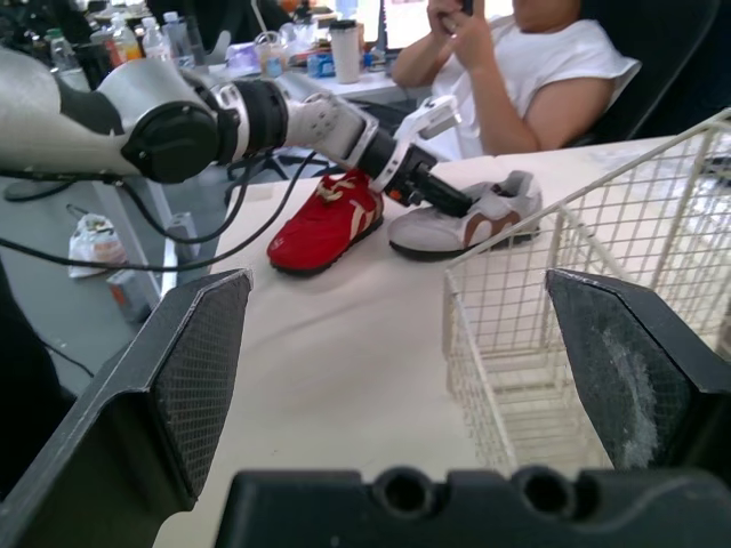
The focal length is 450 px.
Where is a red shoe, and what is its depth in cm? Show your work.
Pixel: (340, 211)
Edges: (282, 271), (368, 185)
Span in the image = √((368 − 282)² + (271 − 185)²) = 122 px
Actual span ≈ 13.0 cm
Distance from the camera = focal length × actual span ÷ span in the image = 450 × 13.0 ÷ 122 = 48.0 cm
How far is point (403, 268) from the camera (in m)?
0.46
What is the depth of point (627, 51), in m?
0.85
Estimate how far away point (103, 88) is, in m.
0.30
